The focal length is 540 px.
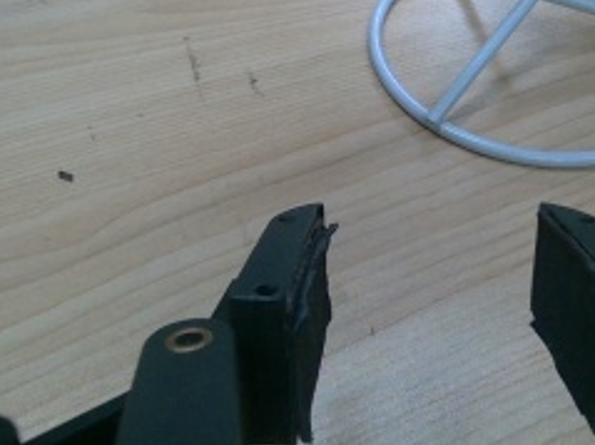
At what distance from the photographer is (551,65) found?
0.687ft

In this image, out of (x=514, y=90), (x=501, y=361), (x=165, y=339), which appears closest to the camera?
(x=165, y=339)

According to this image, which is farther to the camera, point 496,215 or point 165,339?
point 496,215

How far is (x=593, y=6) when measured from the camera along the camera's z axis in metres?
0.198

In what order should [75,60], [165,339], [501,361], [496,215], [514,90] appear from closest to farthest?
[165,339] → [501,361] → [496,215] → [514,90] → [75,60]

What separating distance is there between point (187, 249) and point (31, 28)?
14.5 cm

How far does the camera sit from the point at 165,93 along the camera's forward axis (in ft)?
0.737

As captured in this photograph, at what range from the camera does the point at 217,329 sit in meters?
0.074

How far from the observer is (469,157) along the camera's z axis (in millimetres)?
190

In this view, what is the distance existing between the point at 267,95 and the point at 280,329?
0.517 feet

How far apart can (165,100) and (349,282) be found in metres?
0.109

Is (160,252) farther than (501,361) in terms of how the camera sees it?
Yes

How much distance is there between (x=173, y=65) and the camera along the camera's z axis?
0.234 metres

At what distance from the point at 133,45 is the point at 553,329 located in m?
0.213

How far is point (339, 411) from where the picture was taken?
148 millimetres

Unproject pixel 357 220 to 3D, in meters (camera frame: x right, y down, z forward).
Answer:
(0.020, -0.001, 0.181)

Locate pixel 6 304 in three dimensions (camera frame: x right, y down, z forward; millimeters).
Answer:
(-89, 25, 181)

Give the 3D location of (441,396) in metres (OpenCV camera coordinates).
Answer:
(0.040, 0.049, 0.146)

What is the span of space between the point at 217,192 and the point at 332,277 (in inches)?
2.08

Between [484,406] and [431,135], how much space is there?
3.90 inches

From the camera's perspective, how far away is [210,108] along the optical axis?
0.714 feet

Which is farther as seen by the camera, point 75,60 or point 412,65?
point 75,60

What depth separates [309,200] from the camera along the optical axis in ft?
0.617
